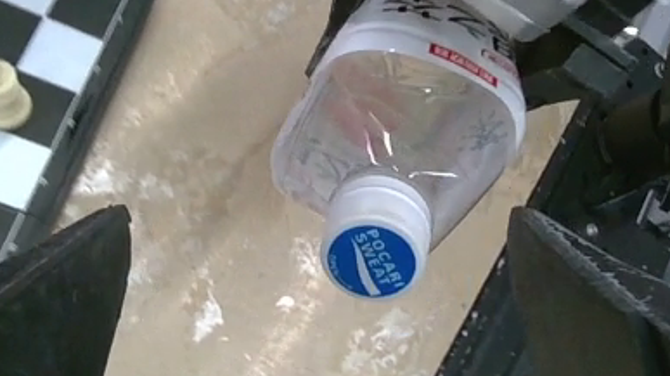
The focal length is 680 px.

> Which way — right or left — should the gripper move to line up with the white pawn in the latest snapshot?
left
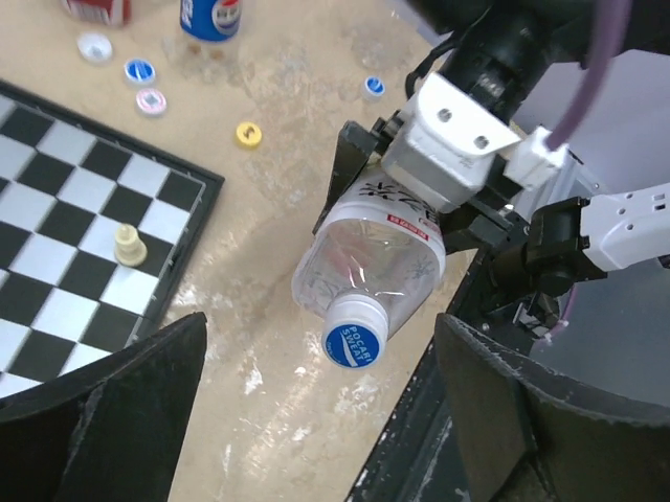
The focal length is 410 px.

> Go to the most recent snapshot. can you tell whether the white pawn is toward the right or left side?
left
